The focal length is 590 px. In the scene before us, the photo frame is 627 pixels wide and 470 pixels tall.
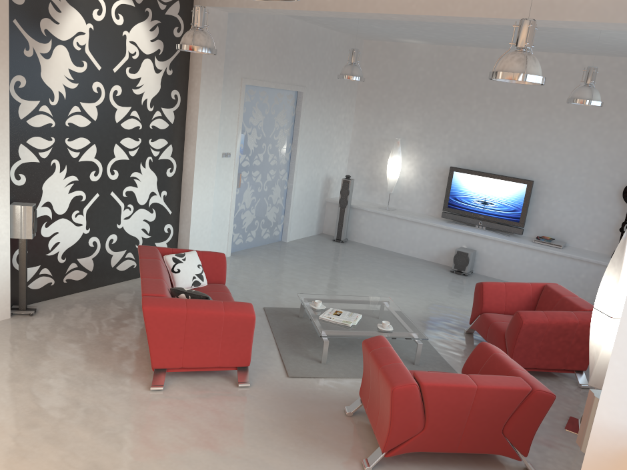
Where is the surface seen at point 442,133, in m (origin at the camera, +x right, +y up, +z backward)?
(2.20, 1.74, -10.09)

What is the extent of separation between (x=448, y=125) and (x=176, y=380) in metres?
6.84

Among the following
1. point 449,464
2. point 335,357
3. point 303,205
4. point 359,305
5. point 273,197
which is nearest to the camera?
point 449,464

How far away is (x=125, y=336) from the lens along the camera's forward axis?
5.67m

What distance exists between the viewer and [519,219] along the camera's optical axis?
9.33 meters

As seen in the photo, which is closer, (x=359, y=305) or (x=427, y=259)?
(x=359, y=305)

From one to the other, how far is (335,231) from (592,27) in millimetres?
5891

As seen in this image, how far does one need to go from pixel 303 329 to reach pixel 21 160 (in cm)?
327

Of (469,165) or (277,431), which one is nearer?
(277,431)

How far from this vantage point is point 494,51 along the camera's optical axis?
9447mm

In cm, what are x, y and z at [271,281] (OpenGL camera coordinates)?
(-56, -61, -784)

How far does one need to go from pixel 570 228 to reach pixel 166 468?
7.47m

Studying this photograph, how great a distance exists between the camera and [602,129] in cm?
876

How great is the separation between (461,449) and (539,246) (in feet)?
18.2

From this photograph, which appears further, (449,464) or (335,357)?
(335,357)

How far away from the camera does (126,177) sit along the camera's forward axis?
22.4 ft

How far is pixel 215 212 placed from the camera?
27.2 feet

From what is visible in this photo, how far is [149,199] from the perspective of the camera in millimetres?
7202

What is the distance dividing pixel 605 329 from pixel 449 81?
6214 millimetres

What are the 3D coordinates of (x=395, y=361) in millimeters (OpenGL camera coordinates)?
(577, -891, -4164)

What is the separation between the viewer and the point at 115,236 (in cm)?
688

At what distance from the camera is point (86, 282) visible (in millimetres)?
6686

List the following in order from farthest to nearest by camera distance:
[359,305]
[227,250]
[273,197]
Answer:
[273,197]
[227,250]
[359,305]
